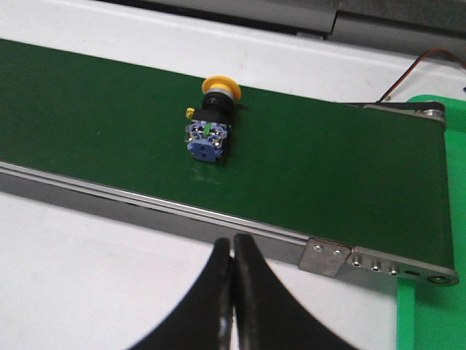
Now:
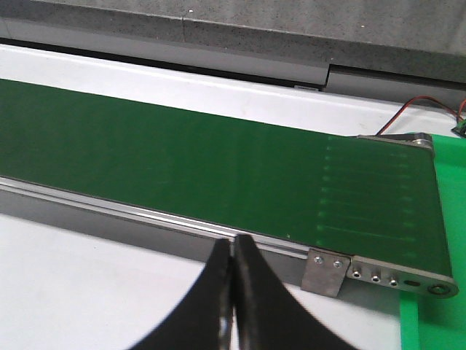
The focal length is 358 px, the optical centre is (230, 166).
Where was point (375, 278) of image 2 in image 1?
[375, 268]
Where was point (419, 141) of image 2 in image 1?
[430, 111]
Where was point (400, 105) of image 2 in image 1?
[412, 58]
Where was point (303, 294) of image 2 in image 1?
[300, 274]
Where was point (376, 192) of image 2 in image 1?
[382, 174]
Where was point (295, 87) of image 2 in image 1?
[298, 35]
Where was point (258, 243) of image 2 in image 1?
[256, 231]
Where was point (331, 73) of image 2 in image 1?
[338, 19]
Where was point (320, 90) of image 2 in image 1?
[324, 38]
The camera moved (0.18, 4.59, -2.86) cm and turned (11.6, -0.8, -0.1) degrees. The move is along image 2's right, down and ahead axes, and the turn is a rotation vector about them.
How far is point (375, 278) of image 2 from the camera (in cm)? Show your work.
In image 1: (375, 268)
Lens distortion: small
Without the rotation = (375, 268) rotated by (-11.6, 0.8, 0.1) degrees = (393, 354)
Shift in y = 354 - 278 = 76 px
Pixels from centre = 354 - 166 = 188 px
Depth = (focal length · move down - pixels from centre · move ahead) / shift = (358 · 4.59 - 188 · (-2.86)) / 76 = (1643.22 - (-537.68)) / 76 = 2180.9 / 76 = 28.7 cm
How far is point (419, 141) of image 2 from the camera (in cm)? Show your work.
In image 1: (430, 111)
Lens distortion: small
Without the rotation = (430, 111) rotated by (-11.6, 0.8, 0.1) degrees = (435, 184)
Shift in y = 184 - 141 = 43 px
Pixels from centre = 184 - 166 = 18 px
Depth = (focal length · move down - pixels from centre · move ahead) / shift = (358 · 4.59 - 18 · (-2.86)) / 43 = (1643.22 - (-51.48)) / 43 = 1694.7 / 43 = 39.4 cm
